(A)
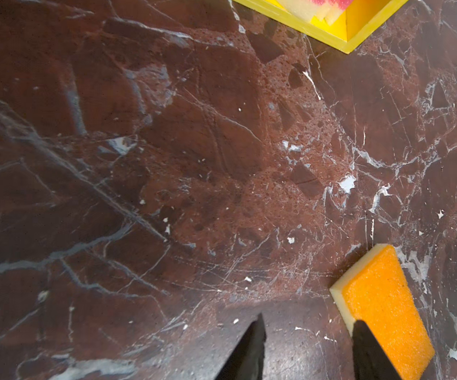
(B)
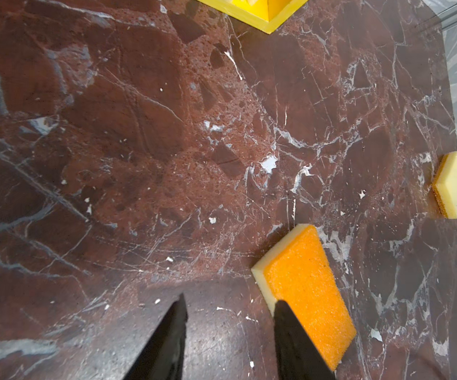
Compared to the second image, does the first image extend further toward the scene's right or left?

Left.

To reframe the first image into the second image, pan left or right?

Right.

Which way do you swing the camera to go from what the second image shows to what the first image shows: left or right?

Left.

